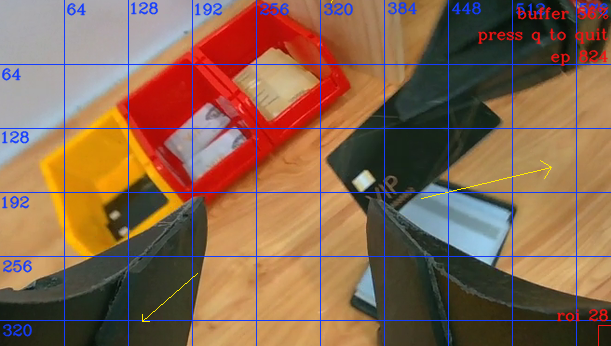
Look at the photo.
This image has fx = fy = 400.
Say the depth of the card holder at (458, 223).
about 39.6 centimetres

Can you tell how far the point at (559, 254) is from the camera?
about 36.9 centimetres

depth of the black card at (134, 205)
about 51.5 centimetres

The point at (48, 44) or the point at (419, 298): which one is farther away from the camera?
the point at (48, 44)

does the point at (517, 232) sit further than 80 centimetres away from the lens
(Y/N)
N

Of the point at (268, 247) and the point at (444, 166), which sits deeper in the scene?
the point at (268, 247)

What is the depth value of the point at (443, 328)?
about 7.7 centimetres

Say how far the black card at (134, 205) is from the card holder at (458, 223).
about 38.8 centimetres

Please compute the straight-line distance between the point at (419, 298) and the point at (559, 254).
about 34.6 centimetres

